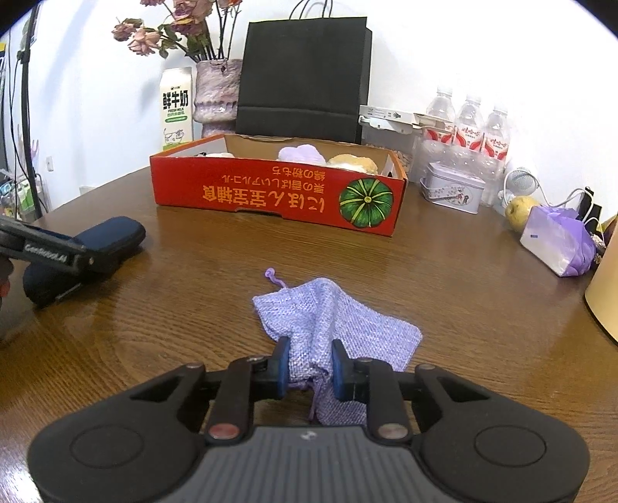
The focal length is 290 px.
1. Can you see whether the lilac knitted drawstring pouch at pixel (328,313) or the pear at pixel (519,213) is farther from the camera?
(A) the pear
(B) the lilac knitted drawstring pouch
(A)
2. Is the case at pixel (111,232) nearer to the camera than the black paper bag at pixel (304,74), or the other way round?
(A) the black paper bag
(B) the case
(B)
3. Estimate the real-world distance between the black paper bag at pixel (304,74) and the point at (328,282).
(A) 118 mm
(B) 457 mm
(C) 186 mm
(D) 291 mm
(B)
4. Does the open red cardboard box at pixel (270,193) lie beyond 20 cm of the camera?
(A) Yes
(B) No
(A)
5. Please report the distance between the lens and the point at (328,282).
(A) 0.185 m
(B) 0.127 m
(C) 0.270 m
(A)
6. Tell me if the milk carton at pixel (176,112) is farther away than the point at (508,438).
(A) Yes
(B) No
(A)
